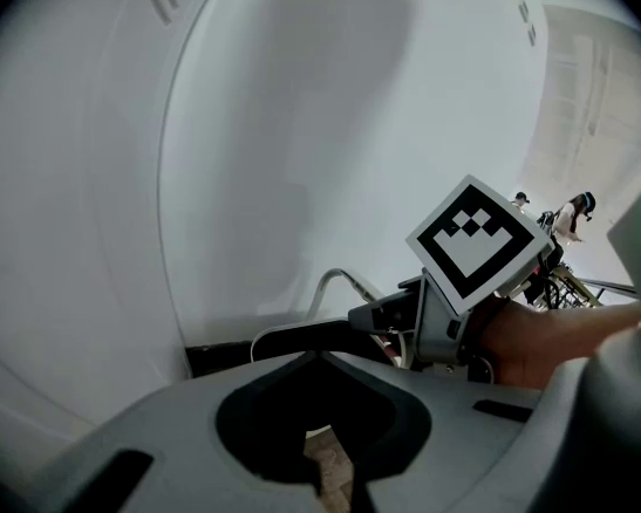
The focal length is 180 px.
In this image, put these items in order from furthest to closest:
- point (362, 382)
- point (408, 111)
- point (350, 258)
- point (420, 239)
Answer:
1. point (350, 258)
2. point (408, 111)
3. point (420, 239)
4. point (362, 382)

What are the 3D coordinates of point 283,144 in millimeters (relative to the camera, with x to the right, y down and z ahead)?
(-41, -126, 179)

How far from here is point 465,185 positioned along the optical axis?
0.313ft

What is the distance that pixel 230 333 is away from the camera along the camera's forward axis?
307 mm

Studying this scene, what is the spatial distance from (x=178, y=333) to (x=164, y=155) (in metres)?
0.277

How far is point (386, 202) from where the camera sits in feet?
0.969

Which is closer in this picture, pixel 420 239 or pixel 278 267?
pixel 420 239

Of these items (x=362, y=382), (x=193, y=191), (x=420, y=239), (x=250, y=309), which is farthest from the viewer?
(x=250, y=309)

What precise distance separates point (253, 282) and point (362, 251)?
0.208 m

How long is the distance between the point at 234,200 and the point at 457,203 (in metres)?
0.212

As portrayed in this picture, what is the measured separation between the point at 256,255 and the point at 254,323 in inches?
6.37

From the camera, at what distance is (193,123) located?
127 mm

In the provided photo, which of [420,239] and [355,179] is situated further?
[355,179]

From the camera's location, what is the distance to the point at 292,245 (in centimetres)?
26.2

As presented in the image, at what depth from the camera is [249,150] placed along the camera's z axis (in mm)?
168

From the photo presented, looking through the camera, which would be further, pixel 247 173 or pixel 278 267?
pixel 278 267

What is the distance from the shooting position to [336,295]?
39.0 cm

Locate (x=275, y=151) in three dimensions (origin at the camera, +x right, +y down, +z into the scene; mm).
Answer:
(-49, -118, 181)

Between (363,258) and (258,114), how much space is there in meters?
0.296

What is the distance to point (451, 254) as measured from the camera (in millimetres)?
93

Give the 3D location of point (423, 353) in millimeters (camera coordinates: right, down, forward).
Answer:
(66, 60, 94)

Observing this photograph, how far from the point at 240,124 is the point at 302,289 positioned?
0.272m

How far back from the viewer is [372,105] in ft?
0.625
